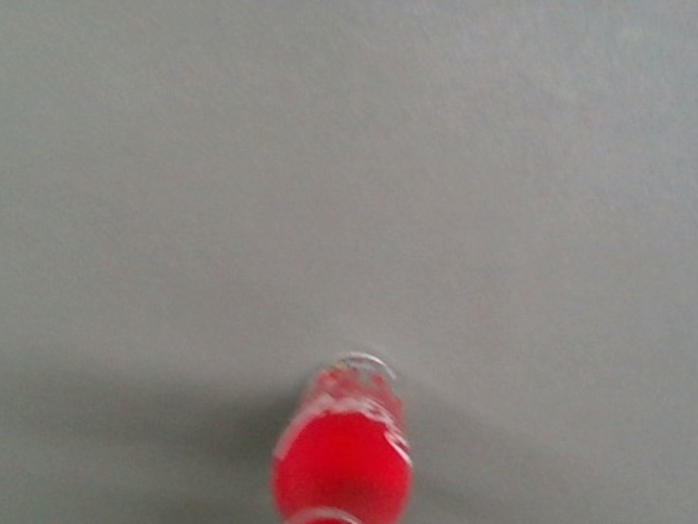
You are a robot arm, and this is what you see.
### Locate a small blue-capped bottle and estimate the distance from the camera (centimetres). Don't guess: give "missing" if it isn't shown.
missing

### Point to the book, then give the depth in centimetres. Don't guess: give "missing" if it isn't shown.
missing

### Find the bottle and give the pixel. Don't guess: give "missing" if it isn't shown.
(x=339, y=512)

